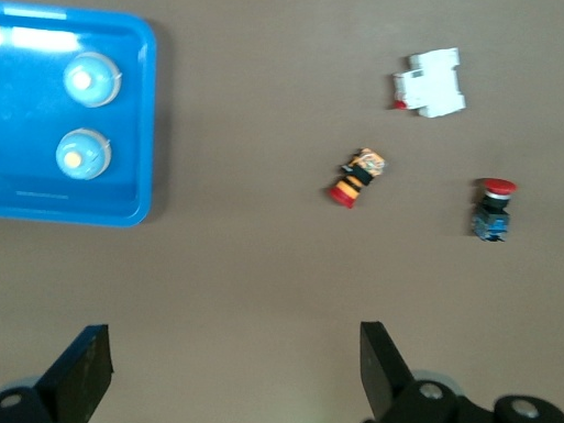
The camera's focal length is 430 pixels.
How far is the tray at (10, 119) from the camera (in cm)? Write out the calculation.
Physical size ≈ 26.8 cm
Opposite edges: (19, 218), (37, 6)
Size in pixels = √((37 - 19)² + (218 - 6)²) = 213 px
Distance = focal length × physical size / size in pixels = 430 × 26.8 / 213 = 54.1 cm
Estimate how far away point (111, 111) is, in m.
0.55
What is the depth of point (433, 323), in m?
0.62
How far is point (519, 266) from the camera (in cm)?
59.9
